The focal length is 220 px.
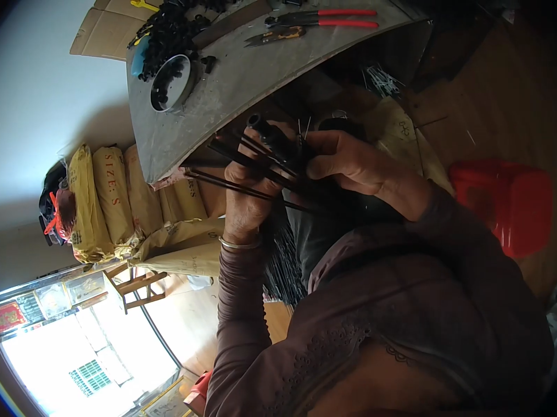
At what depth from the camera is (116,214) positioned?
891 mm

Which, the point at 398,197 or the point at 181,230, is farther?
the point at 181,230

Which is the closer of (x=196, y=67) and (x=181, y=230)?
(x=196, y=67)

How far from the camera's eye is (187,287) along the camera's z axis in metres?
1.717

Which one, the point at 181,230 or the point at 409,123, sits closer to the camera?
the point at 409,123

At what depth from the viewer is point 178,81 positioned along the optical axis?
42.0 centimetres

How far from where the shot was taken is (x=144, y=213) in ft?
3.300

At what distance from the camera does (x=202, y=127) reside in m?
0.378

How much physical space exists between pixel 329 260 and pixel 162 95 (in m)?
0.542

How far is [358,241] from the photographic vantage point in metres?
0.365

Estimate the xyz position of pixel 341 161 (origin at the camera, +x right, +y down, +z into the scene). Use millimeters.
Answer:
(66, -50, 216)

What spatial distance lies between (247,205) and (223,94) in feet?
0.840

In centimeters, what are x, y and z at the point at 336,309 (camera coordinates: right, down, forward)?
(6.9, 12.0, 22.7)

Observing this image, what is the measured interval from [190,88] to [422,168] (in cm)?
104.7

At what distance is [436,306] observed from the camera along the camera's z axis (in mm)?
145

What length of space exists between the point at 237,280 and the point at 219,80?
14.41 inches

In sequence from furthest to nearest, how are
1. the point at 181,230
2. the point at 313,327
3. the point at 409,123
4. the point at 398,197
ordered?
1. the point at 181,230
2. the point at 409,123
3. the point at 398,197
4. the point at 313,327

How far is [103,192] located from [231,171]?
1.150 meters

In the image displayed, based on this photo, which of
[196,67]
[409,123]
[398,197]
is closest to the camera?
[398,197]

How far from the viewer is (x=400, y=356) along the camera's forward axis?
0.128 metres

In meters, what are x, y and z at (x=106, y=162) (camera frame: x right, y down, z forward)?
(-1.022, -0.274, 0.946)

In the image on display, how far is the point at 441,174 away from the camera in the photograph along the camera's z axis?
32.10 inches

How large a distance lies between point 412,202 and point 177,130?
458 millimetres
